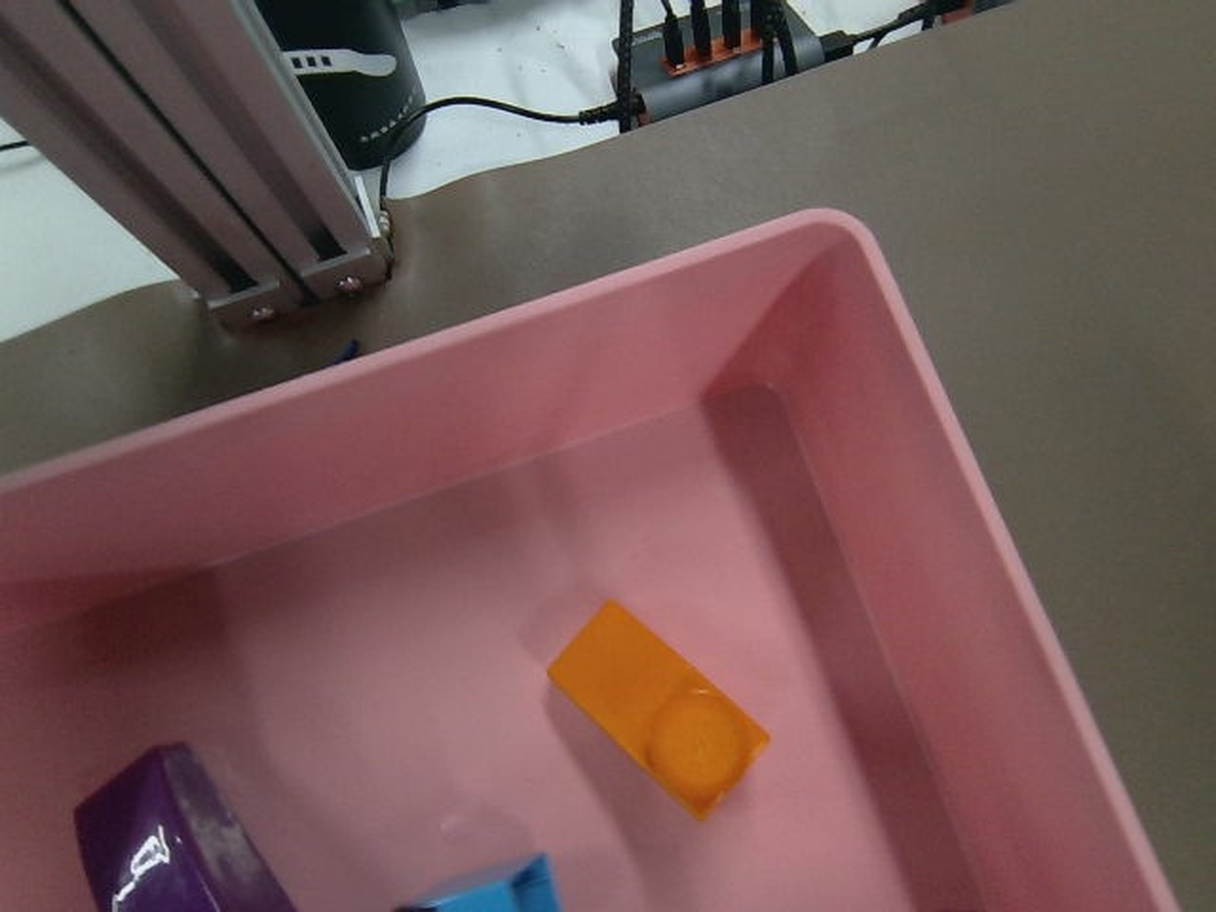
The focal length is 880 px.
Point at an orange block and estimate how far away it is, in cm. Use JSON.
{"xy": [686, 732], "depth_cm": 23.3}
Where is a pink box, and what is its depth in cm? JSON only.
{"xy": [331, 570], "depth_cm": 30.7}
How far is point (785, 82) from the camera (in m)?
0.354
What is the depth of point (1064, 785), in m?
0.204
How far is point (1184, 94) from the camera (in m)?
0.346
